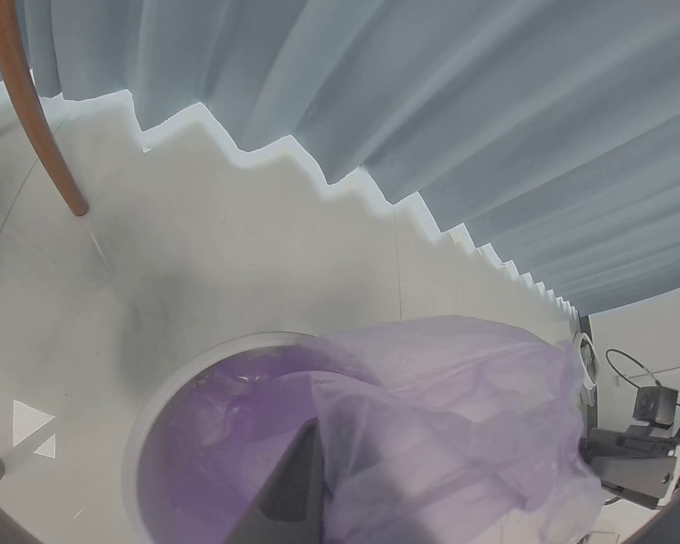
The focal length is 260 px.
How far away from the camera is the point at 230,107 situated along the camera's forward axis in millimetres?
427

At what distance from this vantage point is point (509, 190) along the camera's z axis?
22.68 inches

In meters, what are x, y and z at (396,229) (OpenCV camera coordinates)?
(0.153, -0.114, 0.695)

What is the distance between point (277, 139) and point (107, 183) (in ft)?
1.153

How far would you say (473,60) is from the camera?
1.223ft

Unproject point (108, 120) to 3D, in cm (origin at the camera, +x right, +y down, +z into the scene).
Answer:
(-44.5, -30.4, 35.6)

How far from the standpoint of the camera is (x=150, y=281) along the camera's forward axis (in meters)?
0.345

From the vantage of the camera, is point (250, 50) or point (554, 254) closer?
point (250, 50)

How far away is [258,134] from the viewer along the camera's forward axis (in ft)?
1.512

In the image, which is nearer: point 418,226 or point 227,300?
point 227,300

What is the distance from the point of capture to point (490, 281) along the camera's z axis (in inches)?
36.23

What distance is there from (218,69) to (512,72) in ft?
1.706

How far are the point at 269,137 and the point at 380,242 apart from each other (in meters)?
0.350

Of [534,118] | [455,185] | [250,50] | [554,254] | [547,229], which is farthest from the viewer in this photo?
[554,254]

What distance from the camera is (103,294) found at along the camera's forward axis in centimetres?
29.8

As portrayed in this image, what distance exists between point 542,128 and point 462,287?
50.1cm

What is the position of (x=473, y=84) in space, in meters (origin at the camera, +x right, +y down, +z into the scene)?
(0.250, -0.346, 0.398)

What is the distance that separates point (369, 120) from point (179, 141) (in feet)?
1.210

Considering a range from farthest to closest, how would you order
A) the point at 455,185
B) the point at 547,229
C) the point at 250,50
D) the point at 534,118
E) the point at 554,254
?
the point at 554,254, the point at 547,229, the point at 455,185, the point at 534,118, the point at 250,50

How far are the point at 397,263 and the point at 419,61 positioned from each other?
17.40 inches

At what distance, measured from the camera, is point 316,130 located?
0.518m

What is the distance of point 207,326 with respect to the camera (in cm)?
37.6

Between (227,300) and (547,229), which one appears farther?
(547,229)
